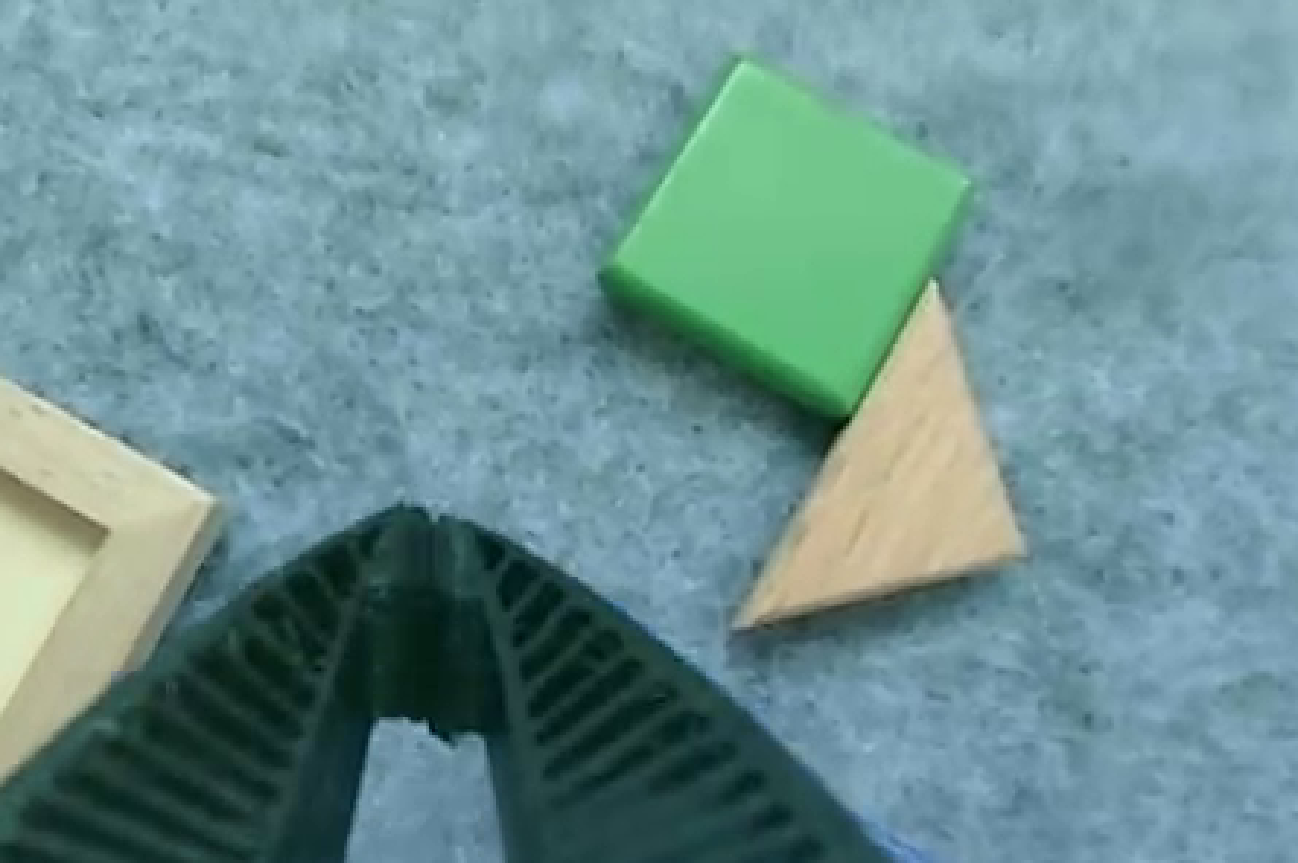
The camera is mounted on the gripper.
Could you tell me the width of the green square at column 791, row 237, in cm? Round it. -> approx. 3 centimetres
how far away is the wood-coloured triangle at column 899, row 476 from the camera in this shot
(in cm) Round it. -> approx. 16 centimetres
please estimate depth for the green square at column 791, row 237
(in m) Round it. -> approx. 0.16 metres
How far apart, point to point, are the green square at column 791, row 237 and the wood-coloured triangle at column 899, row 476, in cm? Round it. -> approx. 3 centimetres
